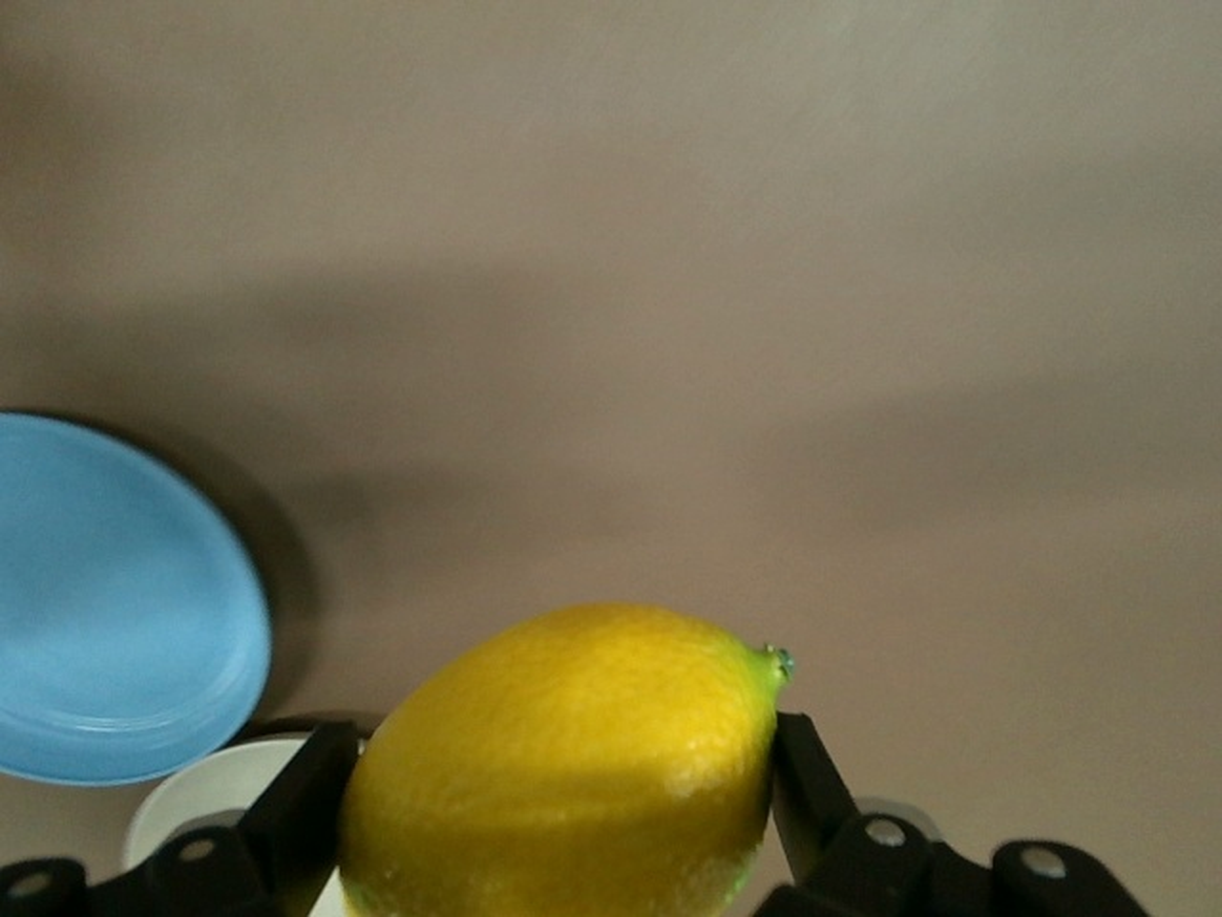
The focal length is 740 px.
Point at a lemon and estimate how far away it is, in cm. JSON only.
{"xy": [575, 772], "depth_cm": 11.6}
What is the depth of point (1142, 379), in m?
0.326
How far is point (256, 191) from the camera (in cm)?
28.6
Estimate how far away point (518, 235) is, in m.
0.296
